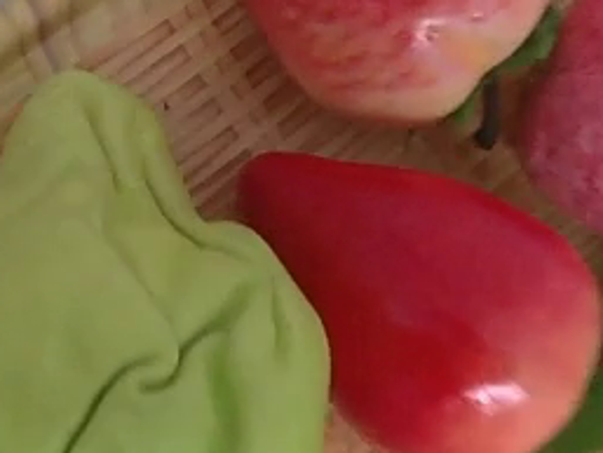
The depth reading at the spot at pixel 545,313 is 0.161m.
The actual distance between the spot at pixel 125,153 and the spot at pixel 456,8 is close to 0.063m.
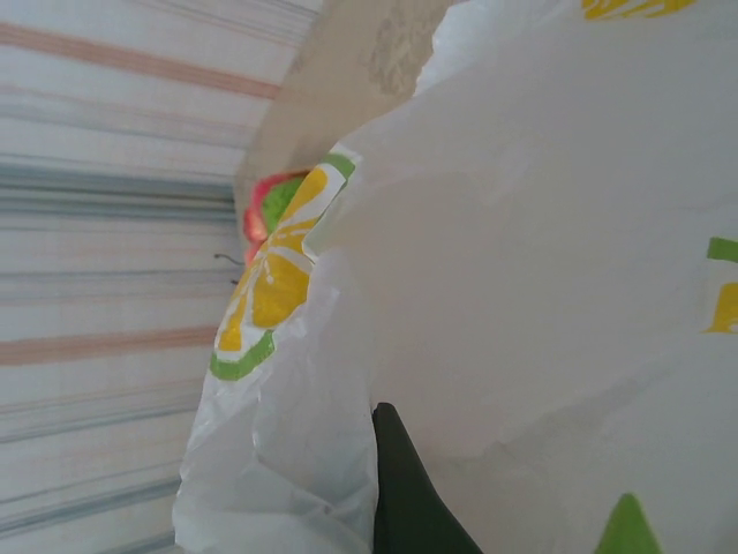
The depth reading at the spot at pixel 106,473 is 0.641m.
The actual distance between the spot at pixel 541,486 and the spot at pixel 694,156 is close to 0.169m.
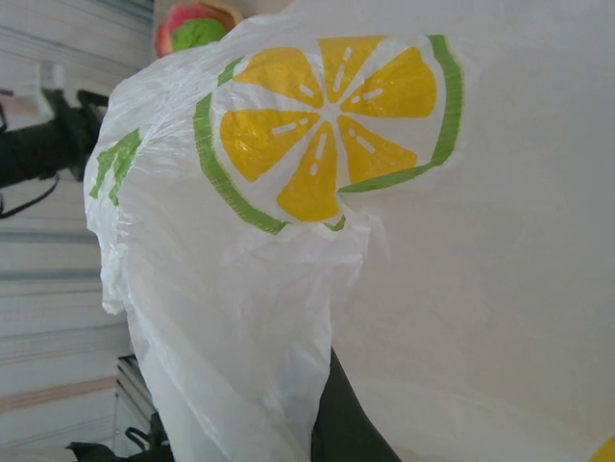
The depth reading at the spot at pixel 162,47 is 0.500m.
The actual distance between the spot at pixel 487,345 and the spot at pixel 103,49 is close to 0.804m.
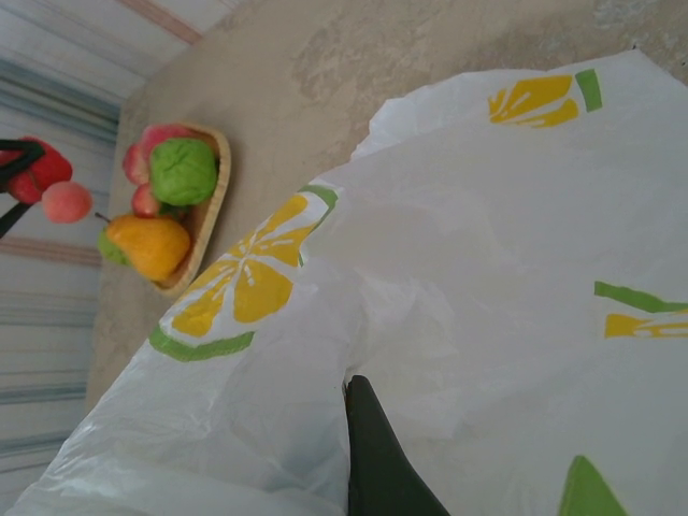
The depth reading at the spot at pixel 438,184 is 0.226m.
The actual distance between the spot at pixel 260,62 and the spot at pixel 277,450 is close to 0.484m.
